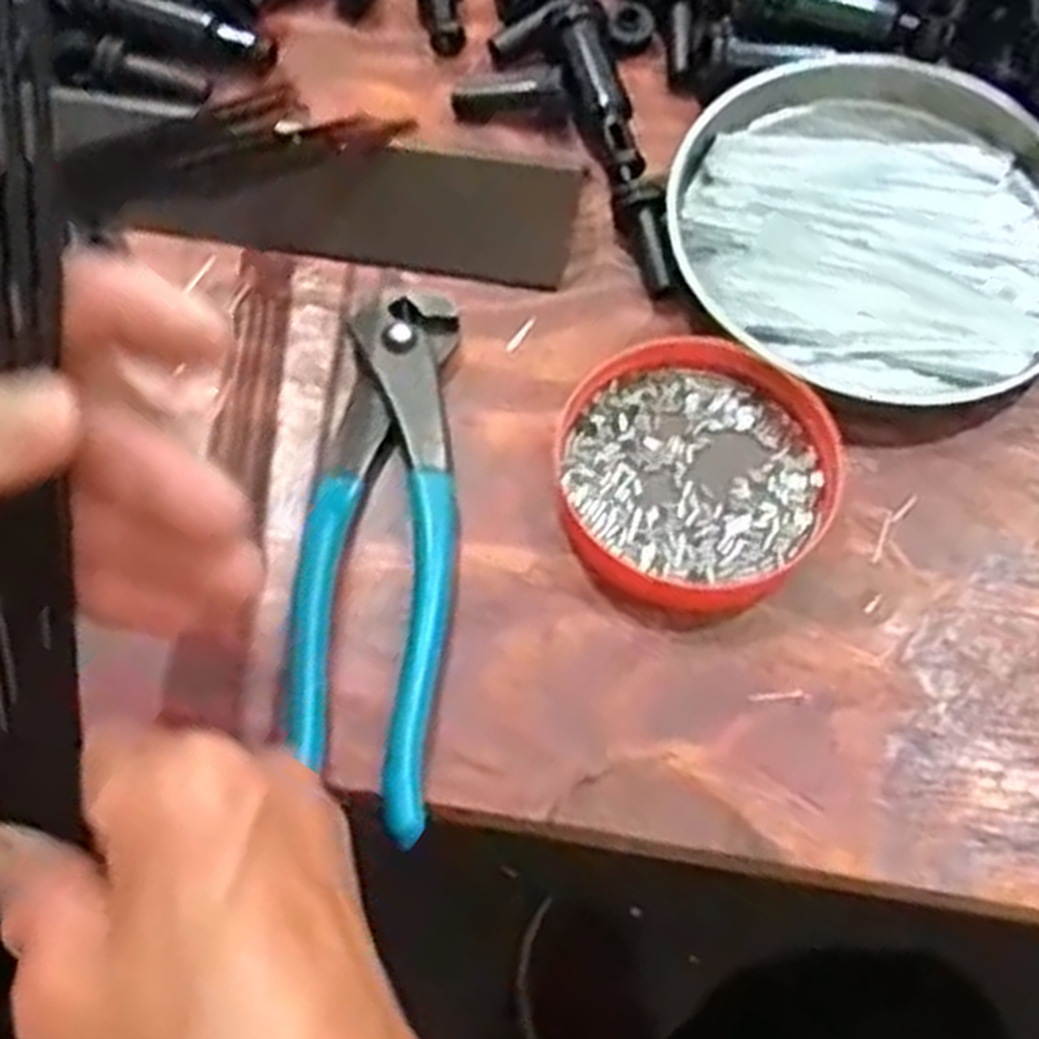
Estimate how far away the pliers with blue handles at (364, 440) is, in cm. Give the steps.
Endpoints: (453, 306), (385, 831)
Real size ≈ 14.9 cm
Size in the image = sqrt((453 - 385)^2 + (831 - 306)^2) = 529 px
Focal length ≈ 1250 px
Distance = focal length * real size / size in the image = 1250 * 14.9 / 529 = 35.2 cm
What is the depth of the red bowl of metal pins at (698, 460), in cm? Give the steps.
Endpoints: (554, 476), (844, 476)
Real size ≈ 8.4 cm
Size in the image = 844 - 554 = 290 px
Distance = focal length * real size / size in the image = 1250 * 8.4 / 290 = 36.2 cm
